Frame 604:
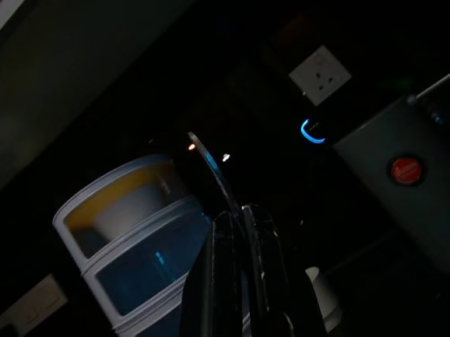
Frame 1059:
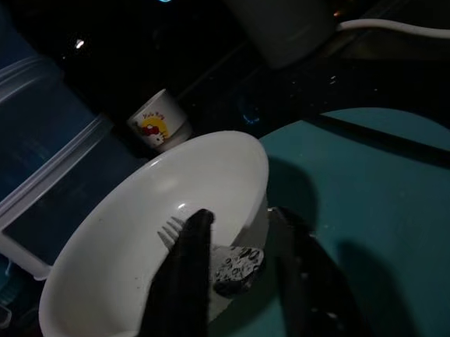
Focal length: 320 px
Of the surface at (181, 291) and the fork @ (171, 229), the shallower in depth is the surface at (181, 291).
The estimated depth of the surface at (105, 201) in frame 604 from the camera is 50 centimeters.
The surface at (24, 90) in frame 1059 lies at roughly 36 centimeters from the camera.
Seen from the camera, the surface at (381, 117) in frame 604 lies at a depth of 44 centimeters.
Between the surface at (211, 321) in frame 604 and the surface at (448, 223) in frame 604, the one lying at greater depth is the surface at (448, 223) in frame 604.
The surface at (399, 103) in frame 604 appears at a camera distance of 44 centimeters.
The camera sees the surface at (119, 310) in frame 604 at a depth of 47 centimeters.
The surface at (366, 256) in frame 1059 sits 14 centimeters from the camera.
